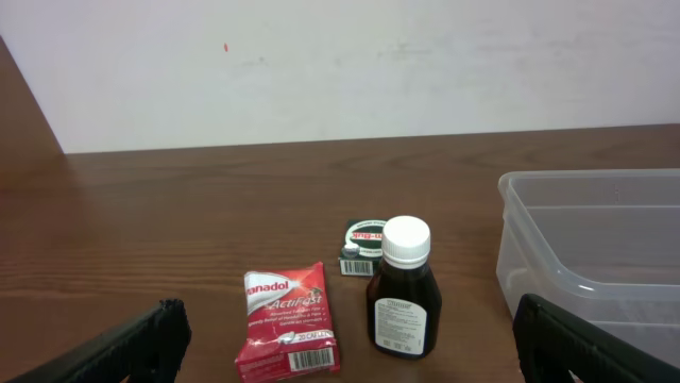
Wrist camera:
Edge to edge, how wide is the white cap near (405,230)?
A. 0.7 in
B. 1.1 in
B
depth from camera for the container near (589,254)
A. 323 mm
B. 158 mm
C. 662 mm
A
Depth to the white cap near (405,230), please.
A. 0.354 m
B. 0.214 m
B
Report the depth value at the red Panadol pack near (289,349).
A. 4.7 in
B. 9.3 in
B
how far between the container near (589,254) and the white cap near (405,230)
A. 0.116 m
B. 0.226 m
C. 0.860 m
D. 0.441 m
B
